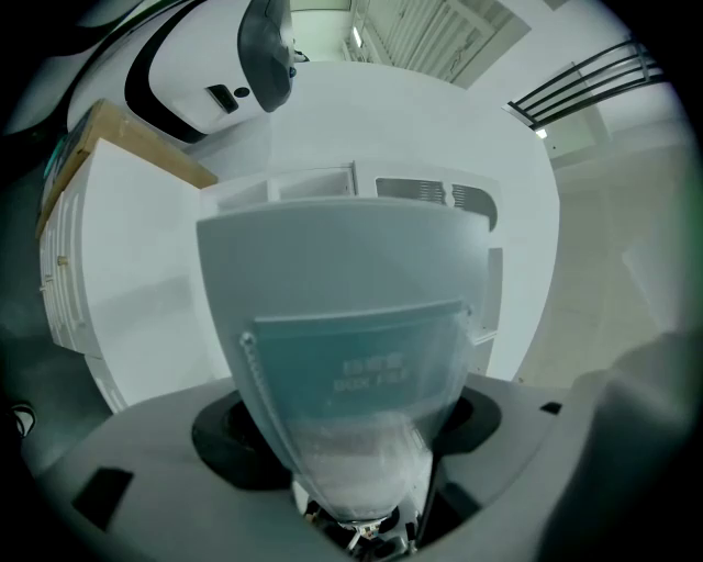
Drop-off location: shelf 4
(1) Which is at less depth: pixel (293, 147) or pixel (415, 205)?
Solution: pixel (415, 205)
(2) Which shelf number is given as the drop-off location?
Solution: Shelf 4
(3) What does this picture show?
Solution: A fisheye view from a robot's wrist or a hand-held gripper shows a pale box-like item with a teal panel held up close, with white furniture in the room behind it.
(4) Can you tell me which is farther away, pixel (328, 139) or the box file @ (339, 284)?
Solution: pixel (328, 139)
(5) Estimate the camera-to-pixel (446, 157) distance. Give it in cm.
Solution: 70.6
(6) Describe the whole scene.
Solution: A pale, tapered-looking item with a teal section and faint lettering fills the middle of a strongly curved fisheye view. Behind it are a white surface and white furniture, with a glossy white and black machine at the upper left. Dark railings are visible at the upper right, and the edges of the view fade to black.
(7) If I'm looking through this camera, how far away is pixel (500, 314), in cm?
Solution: 62.8
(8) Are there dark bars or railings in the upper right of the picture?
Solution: Yes, there are.
